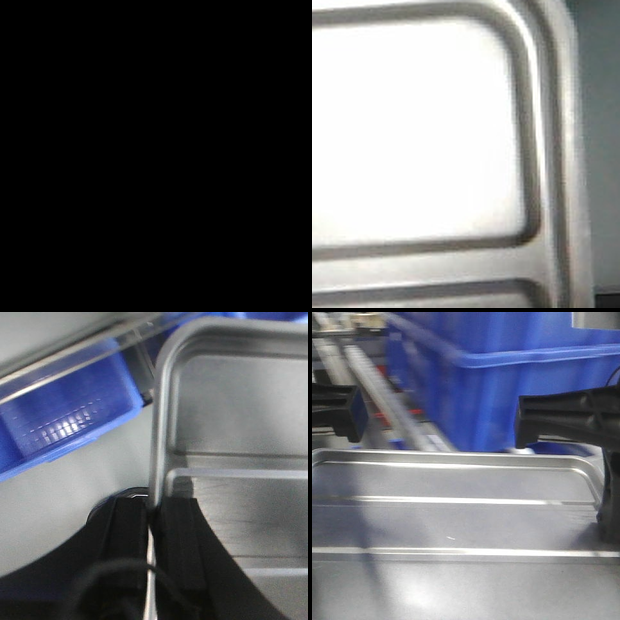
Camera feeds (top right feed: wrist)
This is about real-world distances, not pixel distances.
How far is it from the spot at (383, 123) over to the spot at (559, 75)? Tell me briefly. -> Looks like 0.027 m.
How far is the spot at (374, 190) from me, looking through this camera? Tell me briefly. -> Around 0.119 m.
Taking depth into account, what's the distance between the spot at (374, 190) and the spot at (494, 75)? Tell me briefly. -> Approximately 0.026 m.
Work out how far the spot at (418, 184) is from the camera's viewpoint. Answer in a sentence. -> The camera is 0.118 m from the spot at (418, 184).
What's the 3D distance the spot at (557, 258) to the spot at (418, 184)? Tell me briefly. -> 0.024 m
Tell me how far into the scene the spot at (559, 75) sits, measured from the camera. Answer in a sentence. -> The camera is 0.115 m from the spot at (559, 75).
